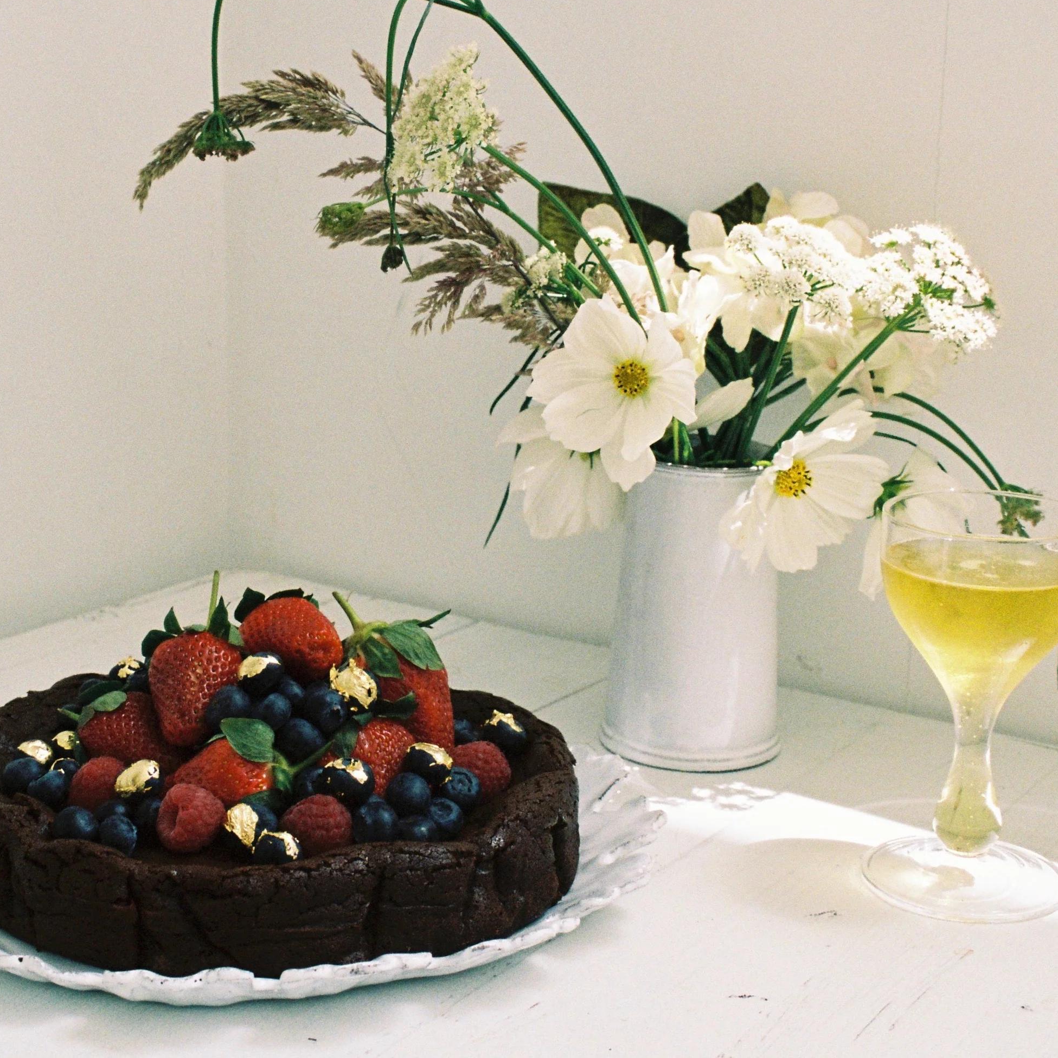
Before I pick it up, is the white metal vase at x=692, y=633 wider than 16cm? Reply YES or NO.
NO
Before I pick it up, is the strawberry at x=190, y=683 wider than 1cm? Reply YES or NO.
YES
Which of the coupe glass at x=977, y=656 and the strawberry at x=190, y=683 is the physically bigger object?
The coupe glass is physically larger.
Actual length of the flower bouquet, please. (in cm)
That's around 37.1cm.
